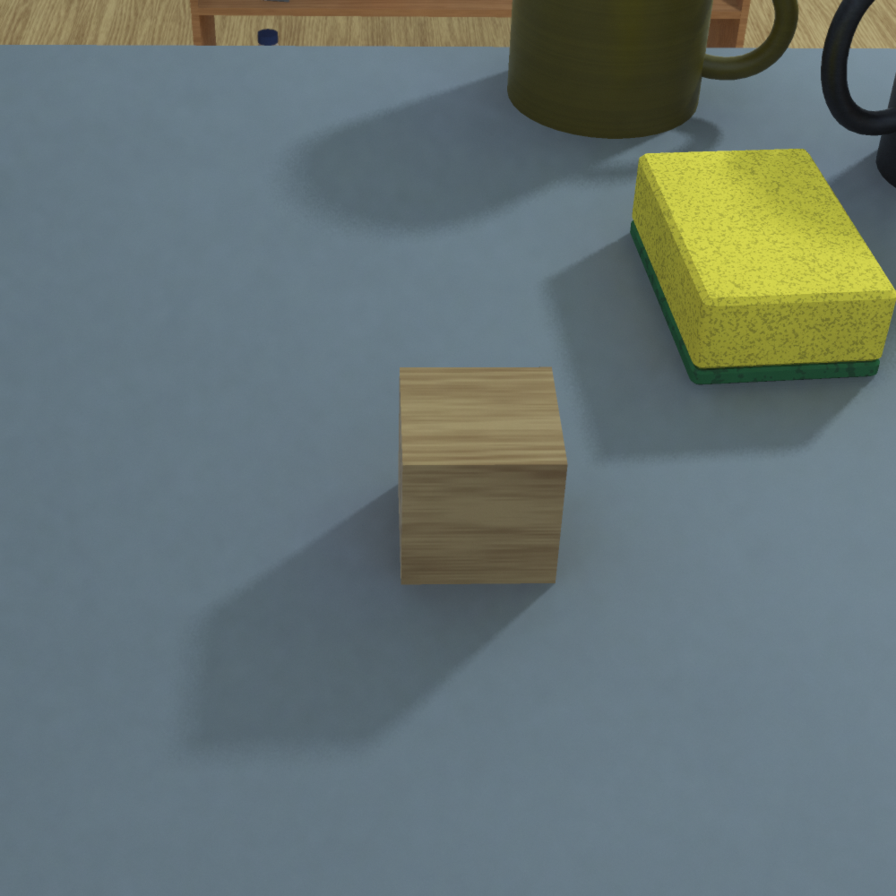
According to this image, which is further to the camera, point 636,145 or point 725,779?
point 636,145

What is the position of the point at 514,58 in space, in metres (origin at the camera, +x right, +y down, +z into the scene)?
(0.029, -0.169, 0.660)

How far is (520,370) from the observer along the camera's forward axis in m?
0.44

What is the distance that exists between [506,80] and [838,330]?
249 millimetres

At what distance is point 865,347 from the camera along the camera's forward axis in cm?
51.1

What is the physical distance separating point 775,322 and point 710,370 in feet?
0.09

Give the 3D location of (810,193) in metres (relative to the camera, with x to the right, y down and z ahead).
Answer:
(0.131, -0.092, 0.548)

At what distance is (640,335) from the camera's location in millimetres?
536

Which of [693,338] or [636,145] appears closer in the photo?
[693,338]

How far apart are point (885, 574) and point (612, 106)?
274 millimetres

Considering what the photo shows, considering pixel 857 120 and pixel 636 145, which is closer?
pixel 857 120

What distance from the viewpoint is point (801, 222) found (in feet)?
1.75

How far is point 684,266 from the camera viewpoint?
1.683ft

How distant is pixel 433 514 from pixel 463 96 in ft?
1.03

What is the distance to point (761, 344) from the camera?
50.5cm

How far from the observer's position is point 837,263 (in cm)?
51.1

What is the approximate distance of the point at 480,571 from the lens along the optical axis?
1.419 feet
